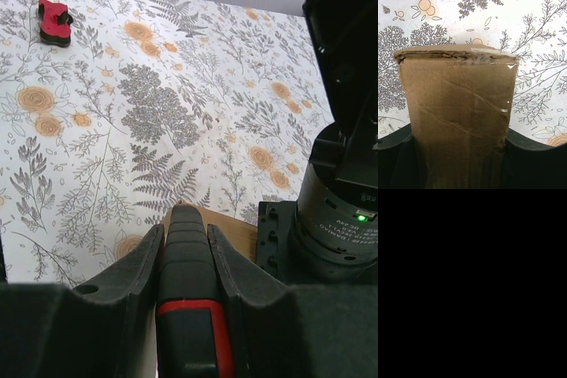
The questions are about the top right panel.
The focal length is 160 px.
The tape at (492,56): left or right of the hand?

Hmm, right.

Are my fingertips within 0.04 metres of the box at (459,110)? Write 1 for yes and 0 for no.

0

